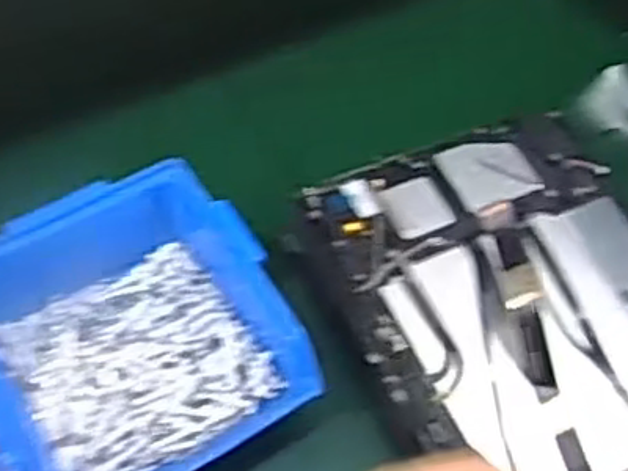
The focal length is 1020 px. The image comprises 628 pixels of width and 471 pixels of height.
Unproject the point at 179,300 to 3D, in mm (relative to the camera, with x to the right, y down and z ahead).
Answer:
(-66, 32, 515)

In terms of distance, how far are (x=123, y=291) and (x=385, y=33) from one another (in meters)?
0.246

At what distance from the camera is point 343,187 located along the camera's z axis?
1.700 feet

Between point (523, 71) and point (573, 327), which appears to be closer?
point (573, 327)

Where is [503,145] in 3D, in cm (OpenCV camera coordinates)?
(10.0, -4.8, 53.7)

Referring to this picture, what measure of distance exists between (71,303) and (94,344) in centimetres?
3.0

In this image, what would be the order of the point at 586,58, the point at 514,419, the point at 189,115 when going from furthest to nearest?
the point at 189,115 → the point at 586,58 → the point at 514,419

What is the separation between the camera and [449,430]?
0.452 m

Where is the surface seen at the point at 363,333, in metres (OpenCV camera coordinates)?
(0.023, 0.046, 0.483)

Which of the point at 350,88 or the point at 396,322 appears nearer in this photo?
the point at 396,322

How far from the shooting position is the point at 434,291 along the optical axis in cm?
48.4

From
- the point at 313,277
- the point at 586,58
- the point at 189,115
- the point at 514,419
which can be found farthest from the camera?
the point at 189,115

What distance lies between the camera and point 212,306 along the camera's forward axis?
0.507 metres

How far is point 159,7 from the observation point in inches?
32.41

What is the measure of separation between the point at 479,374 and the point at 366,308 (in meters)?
0.064

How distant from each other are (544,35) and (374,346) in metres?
0.259

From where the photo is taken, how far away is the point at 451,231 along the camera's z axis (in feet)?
1.650

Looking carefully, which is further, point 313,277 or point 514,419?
point 313,277

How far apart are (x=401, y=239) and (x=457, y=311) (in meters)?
0.046

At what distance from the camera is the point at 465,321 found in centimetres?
47.5

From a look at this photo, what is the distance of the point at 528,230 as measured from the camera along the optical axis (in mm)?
493

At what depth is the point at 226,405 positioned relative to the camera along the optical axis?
0.480 m

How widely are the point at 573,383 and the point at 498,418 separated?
1.54 inches
